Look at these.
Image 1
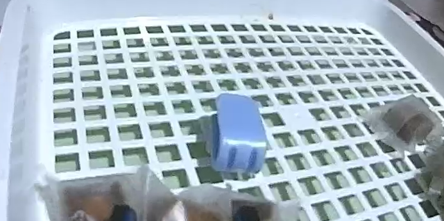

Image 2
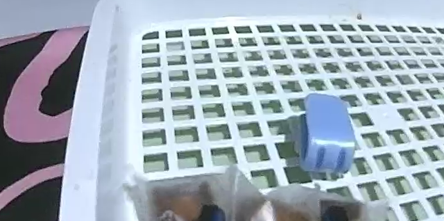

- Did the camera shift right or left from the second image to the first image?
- Right.
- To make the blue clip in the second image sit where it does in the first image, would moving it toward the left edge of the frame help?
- Yes.
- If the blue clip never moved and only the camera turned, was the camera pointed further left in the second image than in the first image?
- Yes.
